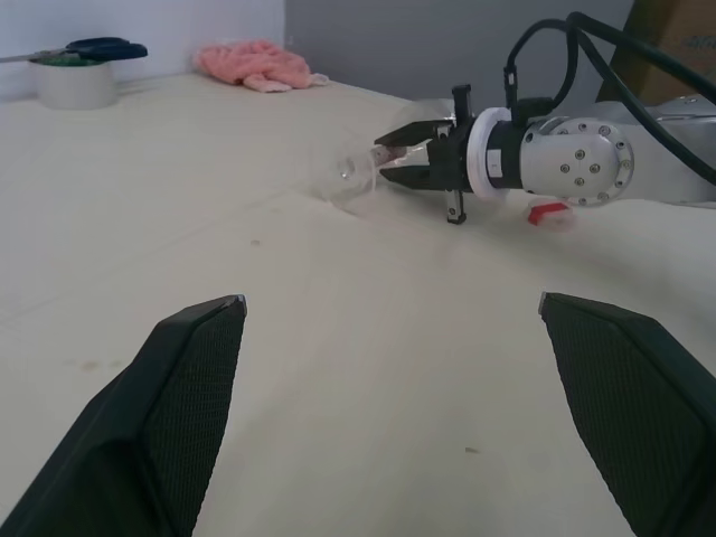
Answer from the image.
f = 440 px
> Need depth of the spot at (91, 279) from the camera. I need it in inches.
10.0
> What is the Euclidean distance between the spot at (652, 377) and the spot at (91, 279) in inches?
10.7
> Answer this for the image: the spot at (418, 191) closer to the camera than the spot at (671, 398)? Reply YES or NO.
NO
